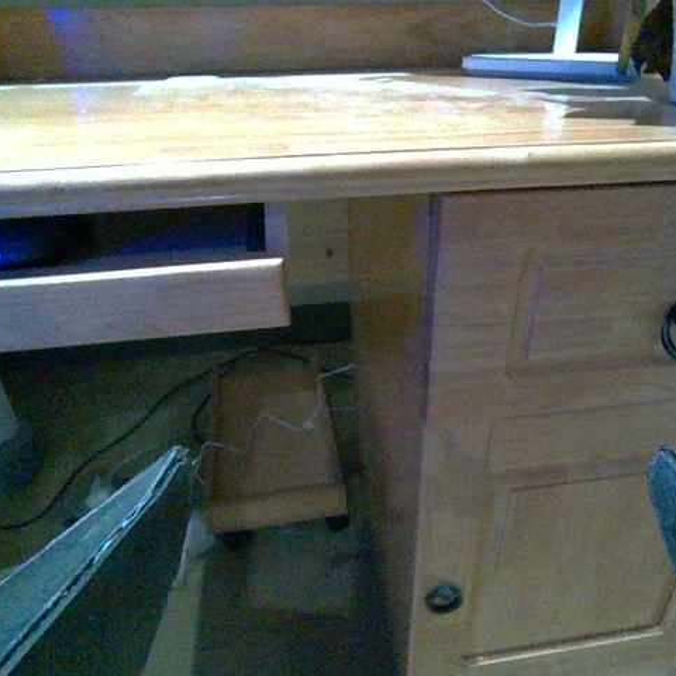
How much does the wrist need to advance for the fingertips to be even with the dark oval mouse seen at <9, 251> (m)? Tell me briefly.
Around 0.237 m to go.
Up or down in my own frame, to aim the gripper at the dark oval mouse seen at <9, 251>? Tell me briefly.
It's down in the gripper's frame.
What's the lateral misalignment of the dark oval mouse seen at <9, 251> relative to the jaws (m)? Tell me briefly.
About 0.223 m left.
